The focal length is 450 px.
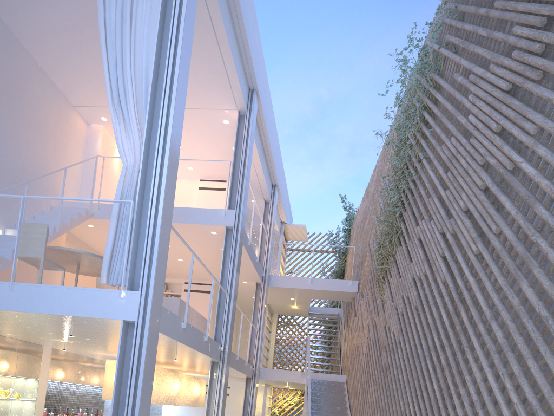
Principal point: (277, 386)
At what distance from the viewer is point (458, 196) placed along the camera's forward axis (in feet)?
8.24

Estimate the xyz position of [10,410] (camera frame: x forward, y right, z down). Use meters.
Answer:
(4.10, -2.45, 0.22)

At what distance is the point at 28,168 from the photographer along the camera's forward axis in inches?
159

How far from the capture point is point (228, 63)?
3814mm

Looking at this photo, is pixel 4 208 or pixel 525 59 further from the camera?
pixel 4 208

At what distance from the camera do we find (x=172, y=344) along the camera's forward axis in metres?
3.31

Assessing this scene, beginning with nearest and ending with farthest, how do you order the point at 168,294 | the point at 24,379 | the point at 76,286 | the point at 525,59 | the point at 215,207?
the point at 525,59 < the point at 76,286 < the point at 24,379 < the point at 215,207 < the point at 168,294

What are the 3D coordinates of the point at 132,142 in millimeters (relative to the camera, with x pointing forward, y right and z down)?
(2611, -849, -1435)

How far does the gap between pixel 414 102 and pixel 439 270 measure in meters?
1.76

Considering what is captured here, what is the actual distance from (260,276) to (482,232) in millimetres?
4009

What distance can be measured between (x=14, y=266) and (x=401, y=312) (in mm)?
2667

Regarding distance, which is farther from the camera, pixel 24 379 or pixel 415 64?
pixel 24 379

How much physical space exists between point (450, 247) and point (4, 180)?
3655mm

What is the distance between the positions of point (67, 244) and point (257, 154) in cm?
237

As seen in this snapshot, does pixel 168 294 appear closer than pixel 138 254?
No

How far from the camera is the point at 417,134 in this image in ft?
11.7

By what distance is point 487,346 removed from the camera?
76.8 inches

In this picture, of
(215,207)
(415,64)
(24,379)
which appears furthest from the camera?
(215,207)

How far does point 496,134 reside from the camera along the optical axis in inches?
84.1

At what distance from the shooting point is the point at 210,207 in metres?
5.77

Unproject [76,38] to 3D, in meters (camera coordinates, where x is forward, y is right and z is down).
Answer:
(3.72, -1.67, -2.90)

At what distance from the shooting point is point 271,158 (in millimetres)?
5597

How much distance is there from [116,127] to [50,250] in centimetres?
88
